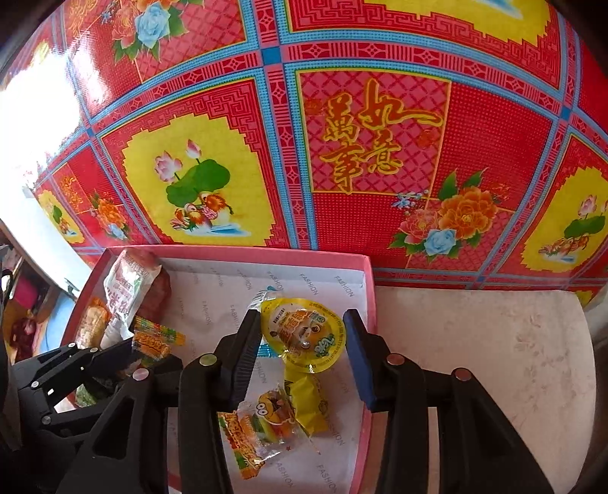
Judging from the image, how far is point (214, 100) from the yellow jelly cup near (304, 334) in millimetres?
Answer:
125 millimeters
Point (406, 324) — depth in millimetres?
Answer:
150 millimeters
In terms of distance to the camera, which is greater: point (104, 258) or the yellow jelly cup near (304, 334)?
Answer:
point (104, 258)
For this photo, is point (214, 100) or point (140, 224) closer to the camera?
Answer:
point (214, 100)
